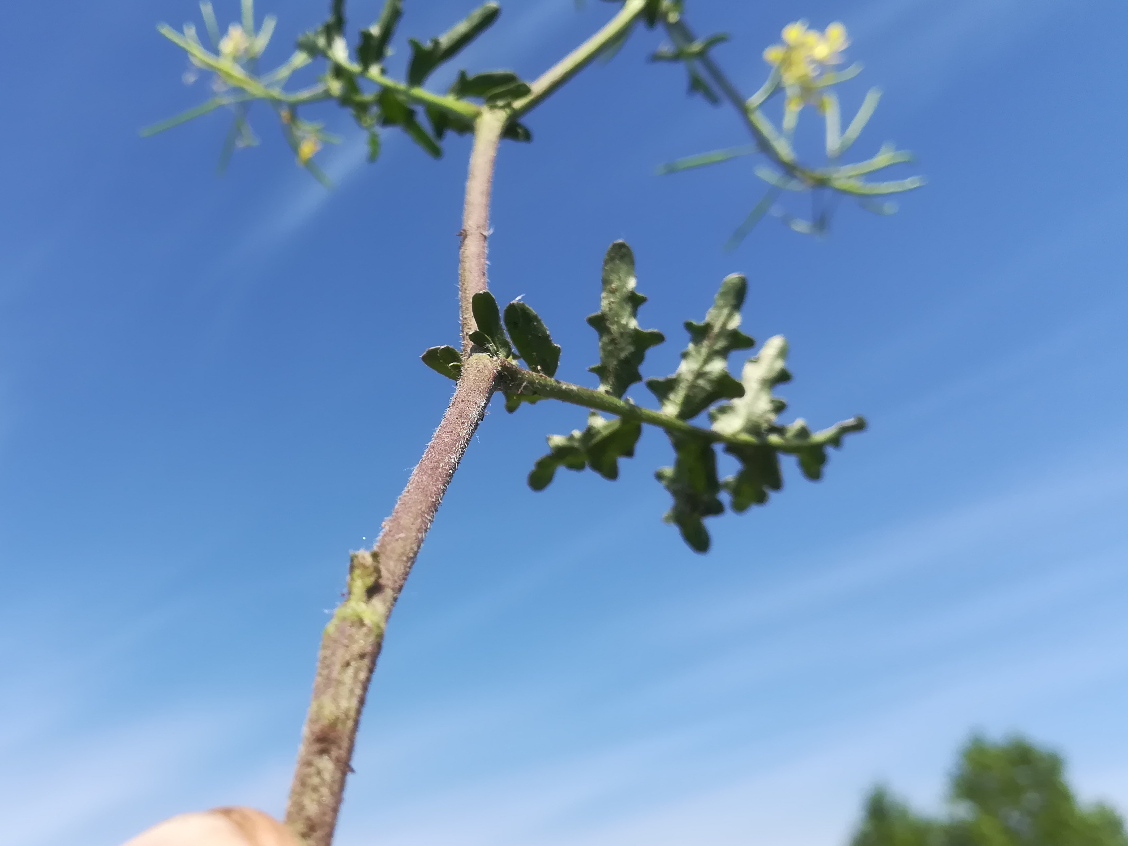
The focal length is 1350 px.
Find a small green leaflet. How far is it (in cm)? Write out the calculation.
Location: (620, 324)
Edge pixels: (620, 241), (622, 396)
Size in pixels = √((622 - 620)² + (396 - 241)²) = 155 px
Physical size ≈ 1.3 cm
Depth = focal length × physical size / size in pixels = 1350 × 1.3 / 155 = 11.3 cm
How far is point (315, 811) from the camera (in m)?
0.076
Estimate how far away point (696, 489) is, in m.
0.131
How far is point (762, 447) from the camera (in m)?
0.130
